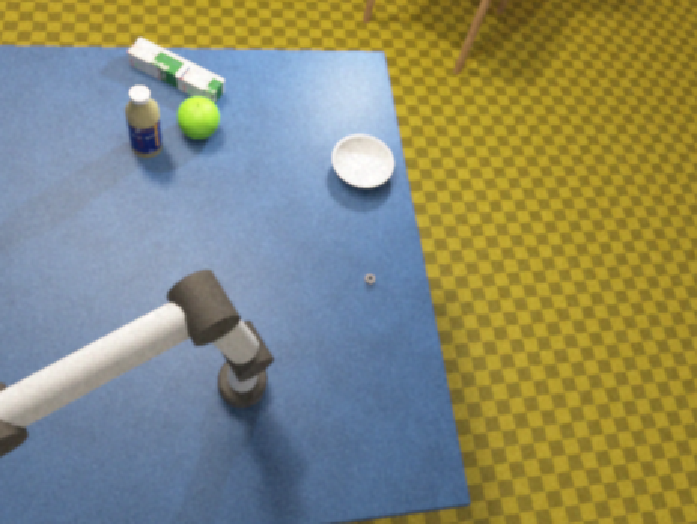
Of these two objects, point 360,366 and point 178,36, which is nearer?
point 360,366

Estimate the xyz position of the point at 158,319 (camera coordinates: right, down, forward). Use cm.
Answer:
(-20.8, 6.3, 84.1)

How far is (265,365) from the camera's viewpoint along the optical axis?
109.7 centimetres

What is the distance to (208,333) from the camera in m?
0.84

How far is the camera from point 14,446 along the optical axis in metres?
0.86

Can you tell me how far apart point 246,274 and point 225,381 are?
0.21 m

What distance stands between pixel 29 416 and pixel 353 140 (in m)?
0.82

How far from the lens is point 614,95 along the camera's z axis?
268.5cm

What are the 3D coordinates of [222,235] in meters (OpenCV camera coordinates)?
(-0.226, -0.048, 1.355)

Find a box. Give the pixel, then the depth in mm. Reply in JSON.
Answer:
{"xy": [175, 71], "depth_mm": 1447}

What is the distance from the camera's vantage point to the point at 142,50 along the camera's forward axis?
1.46 meters

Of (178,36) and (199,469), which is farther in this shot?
(178,36)

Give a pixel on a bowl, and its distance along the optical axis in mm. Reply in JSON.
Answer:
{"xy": [363, 160], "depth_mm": 1467}

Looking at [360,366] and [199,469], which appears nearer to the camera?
[199,469]

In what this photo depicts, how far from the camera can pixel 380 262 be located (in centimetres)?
137.8

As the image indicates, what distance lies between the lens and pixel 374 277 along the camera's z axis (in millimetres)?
1353

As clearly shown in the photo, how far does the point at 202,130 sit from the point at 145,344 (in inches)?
25.39

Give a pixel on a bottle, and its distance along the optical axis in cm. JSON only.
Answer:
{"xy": [143, 124], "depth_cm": 130.7}

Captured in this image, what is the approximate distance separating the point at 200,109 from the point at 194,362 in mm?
464

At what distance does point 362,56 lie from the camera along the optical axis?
1589 mm
